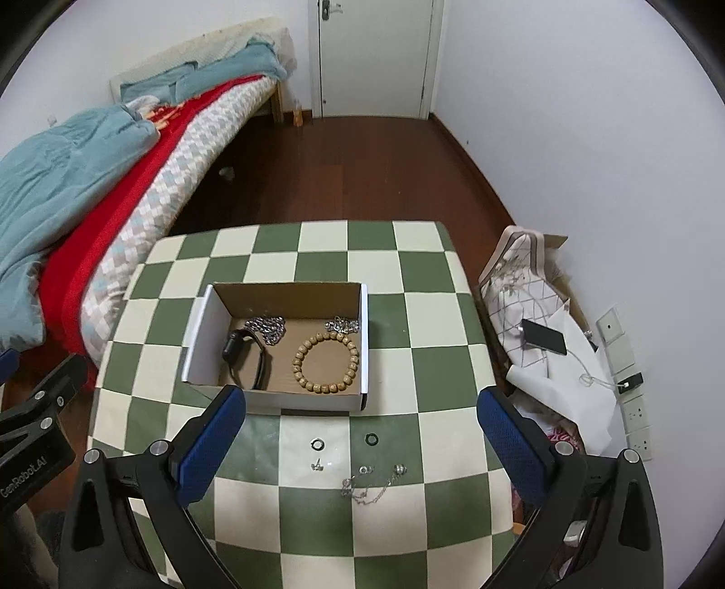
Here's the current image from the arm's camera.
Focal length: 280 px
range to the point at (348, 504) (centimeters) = 23.0
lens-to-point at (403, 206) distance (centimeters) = 116.8
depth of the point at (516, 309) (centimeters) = 64.0
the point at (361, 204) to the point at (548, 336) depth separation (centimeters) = 56.4
